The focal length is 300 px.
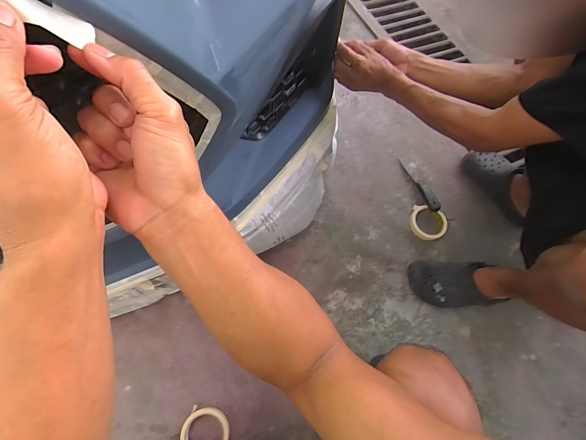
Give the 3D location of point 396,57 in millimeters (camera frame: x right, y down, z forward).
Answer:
(228, -358, 657)

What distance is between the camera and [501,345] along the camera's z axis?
73.7 cm

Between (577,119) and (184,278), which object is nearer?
(184,278)

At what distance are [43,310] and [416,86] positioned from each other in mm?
664

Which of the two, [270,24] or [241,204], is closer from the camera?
[270,24]

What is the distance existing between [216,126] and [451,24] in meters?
1.251

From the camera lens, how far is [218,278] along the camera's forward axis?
242 mm

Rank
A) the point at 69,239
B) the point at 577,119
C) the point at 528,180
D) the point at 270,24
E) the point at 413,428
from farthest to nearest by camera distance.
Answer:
the point at 528,180 > the point at 577,119 > the point at 270,24 > the point at 413,428 > the point at 69,239

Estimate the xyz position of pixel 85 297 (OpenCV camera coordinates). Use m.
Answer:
(-0.127, 0.047, 0.183)

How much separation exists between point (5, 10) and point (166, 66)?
10.8cm

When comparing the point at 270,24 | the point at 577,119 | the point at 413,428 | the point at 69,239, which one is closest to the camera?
the point at 69,239

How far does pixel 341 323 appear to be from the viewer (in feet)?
2.417

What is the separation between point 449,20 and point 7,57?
1.451 meters

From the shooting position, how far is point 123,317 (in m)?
0.698

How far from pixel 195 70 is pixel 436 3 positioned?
4.591 feet

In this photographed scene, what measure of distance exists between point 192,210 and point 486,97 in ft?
2.219

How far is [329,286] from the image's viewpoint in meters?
0.767

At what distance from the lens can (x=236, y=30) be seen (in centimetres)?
29.9

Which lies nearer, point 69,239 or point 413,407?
point 69,239

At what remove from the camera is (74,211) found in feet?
0.524

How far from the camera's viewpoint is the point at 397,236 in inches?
32.29

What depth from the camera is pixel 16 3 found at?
158mm

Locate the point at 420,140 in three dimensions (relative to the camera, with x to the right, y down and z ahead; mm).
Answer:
(397, -247, 932)
